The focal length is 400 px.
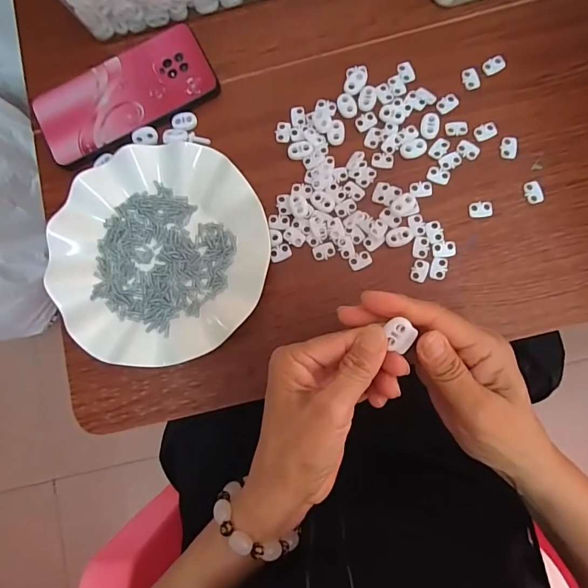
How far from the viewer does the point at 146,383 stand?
349mm

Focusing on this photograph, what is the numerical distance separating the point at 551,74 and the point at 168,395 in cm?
43.6

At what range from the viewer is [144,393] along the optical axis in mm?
348

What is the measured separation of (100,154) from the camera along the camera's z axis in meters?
0.37

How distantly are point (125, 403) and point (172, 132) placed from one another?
0.24 meters

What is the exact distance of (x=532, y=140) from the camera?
0.35 metres

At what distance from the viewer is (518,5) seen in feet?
1.18

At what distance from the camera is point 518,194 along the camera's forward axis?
0.34 meters

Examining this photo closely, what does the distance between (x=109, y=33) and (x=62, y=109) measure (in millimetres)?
86

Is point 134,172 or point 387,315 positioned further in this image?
point 134,172

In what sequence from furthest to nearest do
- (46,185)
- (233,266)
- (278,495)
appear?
1. (46,185)
2. (233,266)
3. (278,495)

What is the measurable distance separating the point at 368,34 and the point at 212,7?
0.15 metres

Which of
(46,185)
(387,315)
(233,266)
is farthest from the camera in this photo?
(46,185)

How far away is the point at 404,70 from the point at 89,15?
285 millimetres

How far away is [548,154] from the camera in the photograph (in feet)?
1.13

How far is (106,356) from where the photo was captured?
0.33 meters

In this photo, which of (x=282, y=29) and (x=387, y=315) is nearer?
(x=387, y=315)

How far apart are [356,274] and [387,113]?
0.478ft

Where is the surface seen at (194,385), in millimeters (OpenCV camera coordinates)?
(-84, 78, 344)

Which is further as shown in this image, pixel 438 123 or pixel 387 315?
pixel 438 123

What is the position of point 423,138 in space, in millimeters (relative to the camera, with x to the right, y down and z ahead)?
(113, -135, 351)

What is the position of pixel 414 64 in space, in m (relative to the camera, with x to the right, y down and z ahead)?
(0.108, -0.206, 0.363)

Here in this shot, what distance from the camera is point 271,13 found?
0.39 metres
